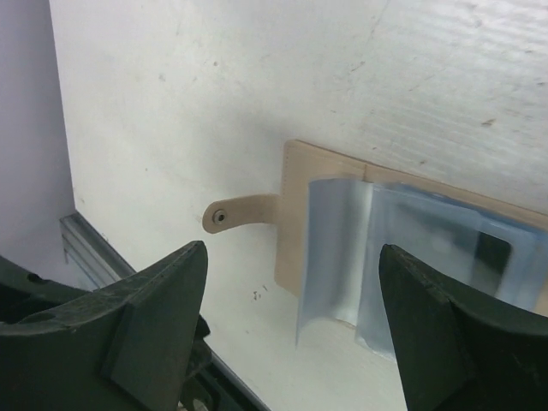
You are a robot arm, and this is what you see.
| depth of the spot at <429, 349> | 0.091 m |
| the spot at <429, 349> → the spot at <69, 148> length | 0.529 m |
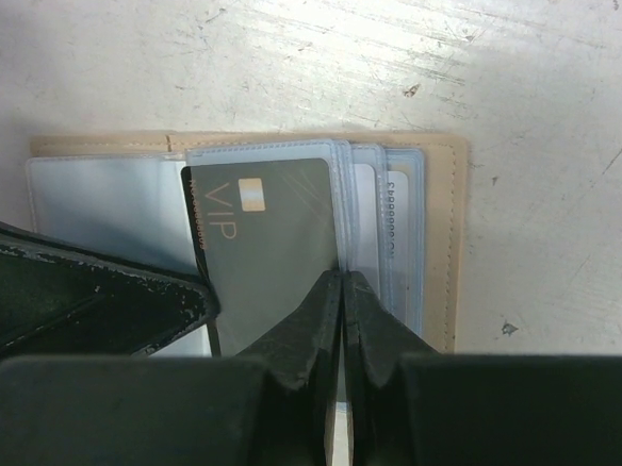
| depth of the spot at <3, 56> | 0.178 m |
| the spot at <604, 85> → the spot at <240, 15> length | 0.114 m |
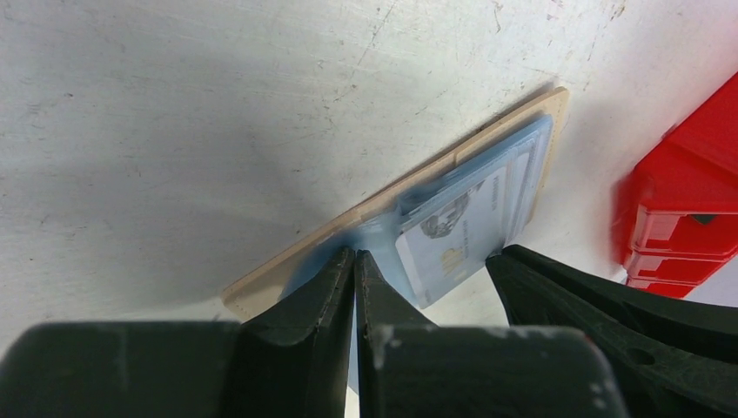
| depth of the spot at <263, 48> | 0.087 m |
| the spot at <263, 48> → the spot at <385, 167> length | 0.062 m |
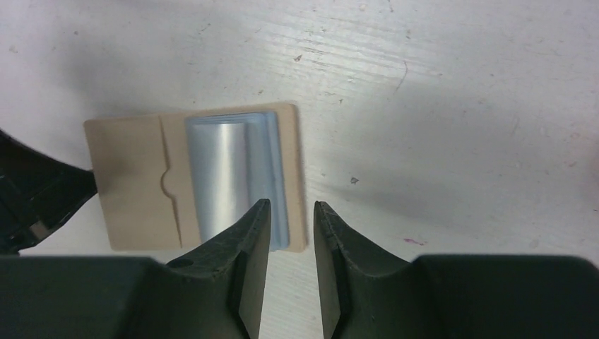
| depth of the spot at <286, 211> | 0.221 m |
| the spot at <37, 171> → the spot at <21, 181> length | 0.014 m |
